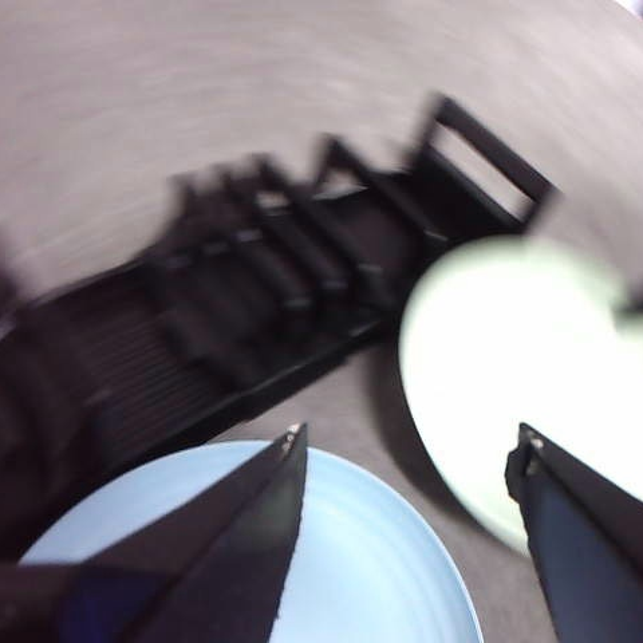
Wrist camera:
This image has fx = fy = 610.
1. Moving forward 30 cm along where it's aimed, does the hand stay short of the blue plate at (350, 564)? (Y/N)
N.
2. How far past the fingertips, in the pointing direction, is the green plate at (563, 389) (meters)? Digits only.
0.251
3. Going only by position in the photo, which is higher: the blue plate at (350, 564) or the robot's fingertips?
The robot's fingertips.
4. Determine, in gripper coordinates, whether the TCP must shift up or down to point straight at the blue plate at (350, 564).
down
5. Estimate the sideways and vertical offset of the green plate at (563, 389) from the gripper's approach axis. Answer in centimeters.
right 10.1 / down 11.3
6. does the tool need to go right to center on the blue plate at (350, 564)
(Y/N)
N.
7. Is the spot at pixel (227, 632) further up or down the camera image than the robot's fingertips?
Down.
